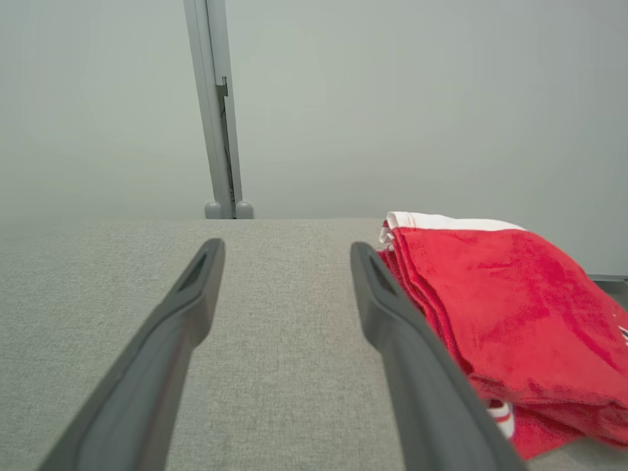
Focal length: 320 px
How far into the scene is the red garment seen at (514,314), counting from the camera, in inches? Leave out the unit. 8.9
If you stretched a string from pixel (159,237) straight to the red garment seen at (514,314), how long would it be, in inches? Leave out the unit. 14.4
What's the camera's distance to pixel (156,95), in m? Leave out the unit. 0.575
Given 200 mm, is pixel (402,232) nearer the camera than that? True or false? false
